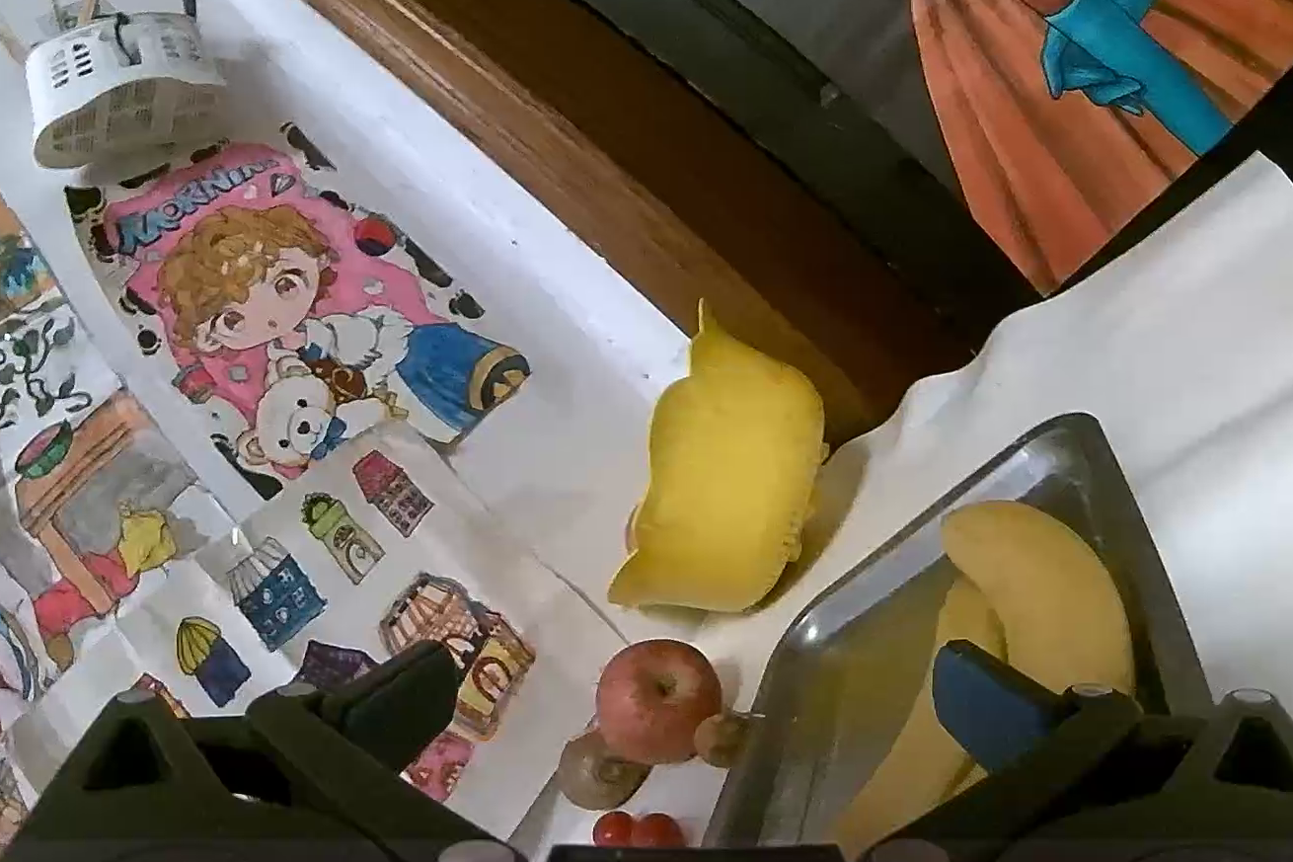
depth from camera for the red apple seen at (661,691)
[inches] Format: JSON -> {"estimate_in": 15.3}
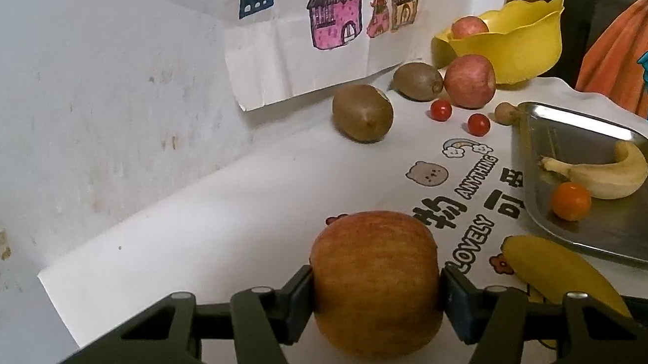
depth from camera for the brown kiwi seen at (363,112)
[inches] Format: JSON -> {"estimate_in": 12.6}
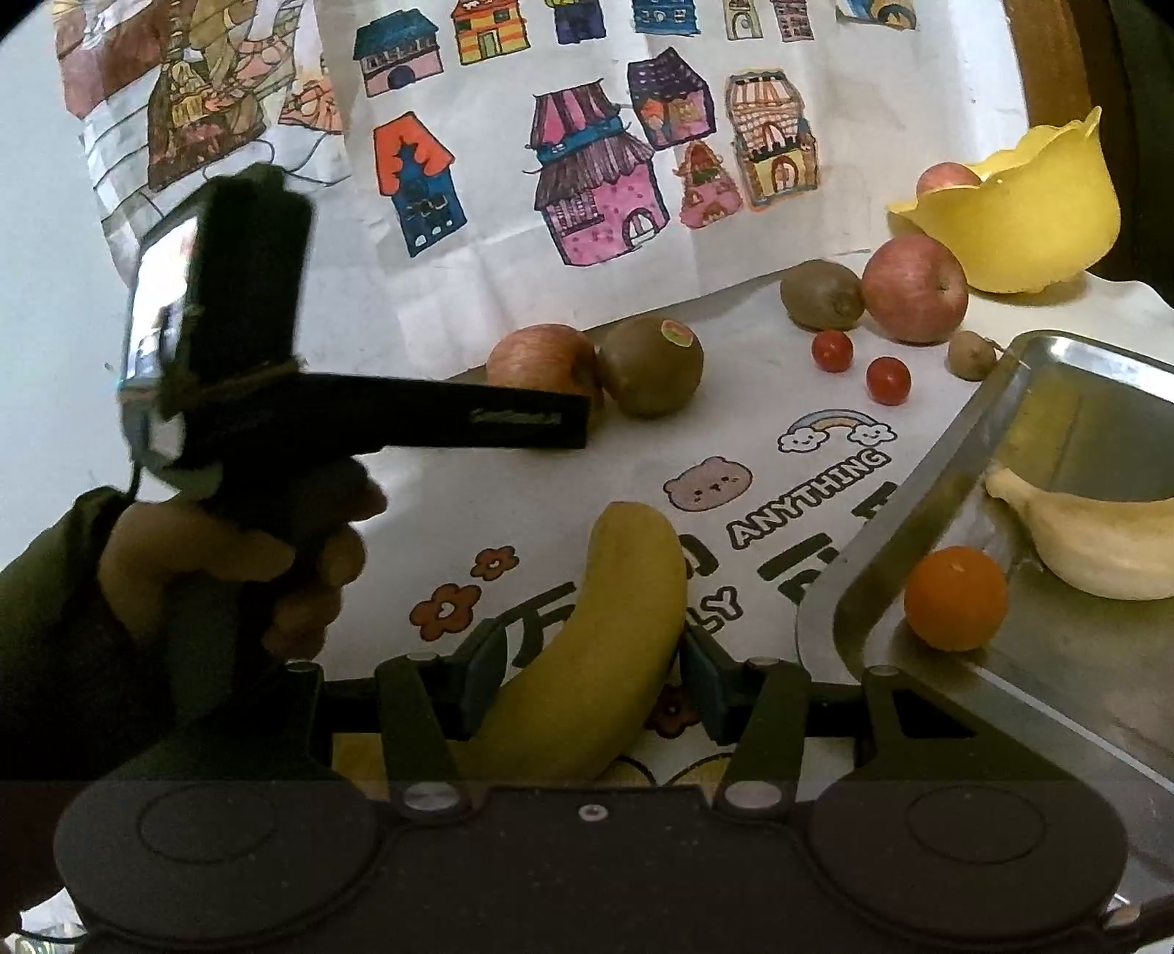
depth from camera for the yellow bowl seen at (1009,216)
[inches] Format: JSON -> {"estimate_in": 9.6}
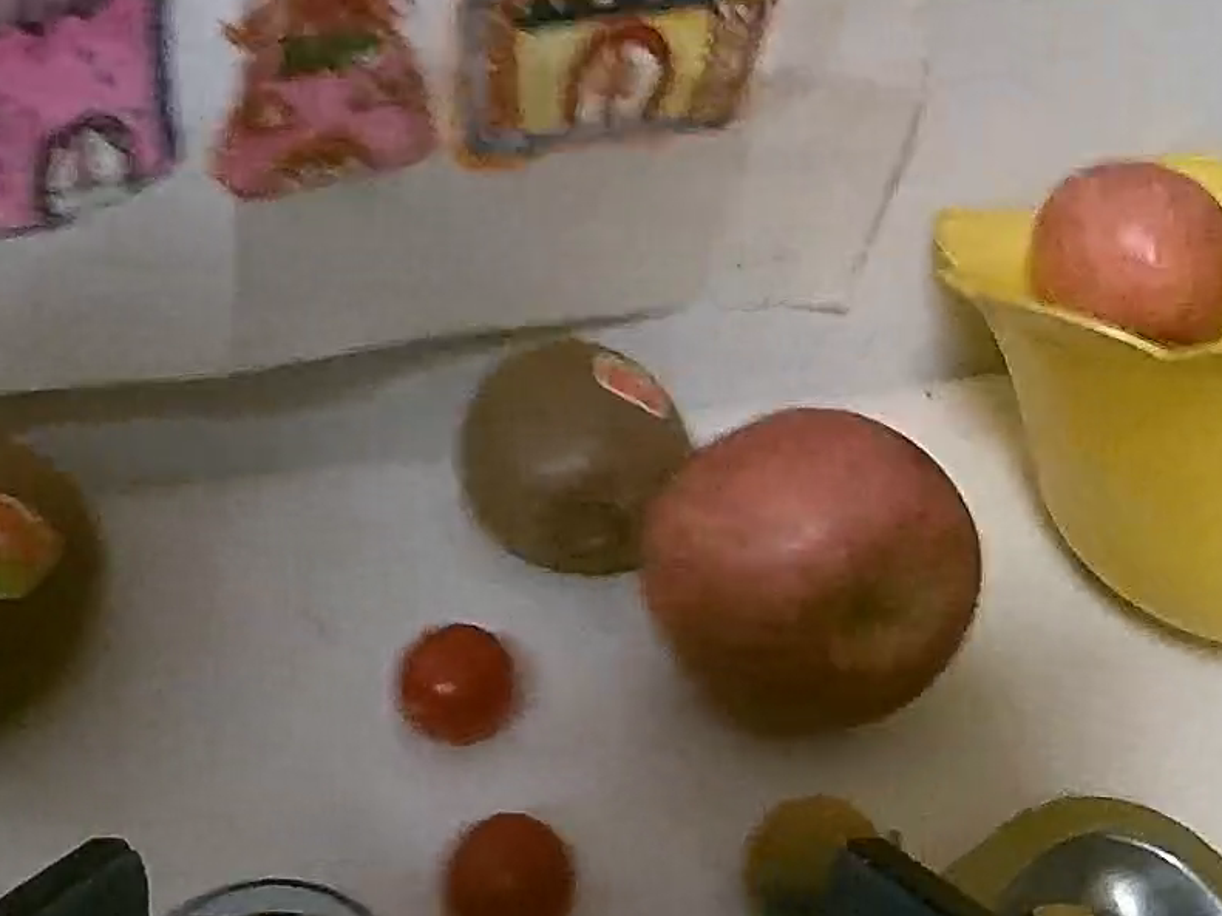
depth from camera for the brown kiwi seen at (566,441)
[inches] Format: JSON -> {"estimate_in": 10.3}
